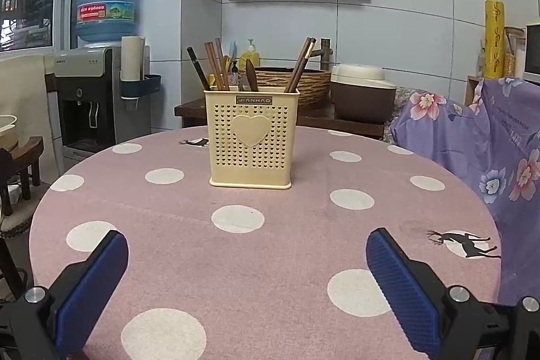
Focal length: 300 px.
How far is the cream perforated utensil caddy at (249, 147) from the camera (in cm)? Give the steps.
Actual size ≈ 15.4 cm
Edges: (248, 187), (252, 92)
Size in pixels = √((252 − 248)² + (187 − 92)²) = 95 px
Distance from the camera = focal length × actual size ÷ size in pixels = 300 × 15.4 ÷ 95 = 48.6 cm
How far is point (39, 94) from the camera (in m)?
1.009
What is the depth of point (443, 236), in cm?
32.7
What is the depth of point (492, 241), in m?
0.295
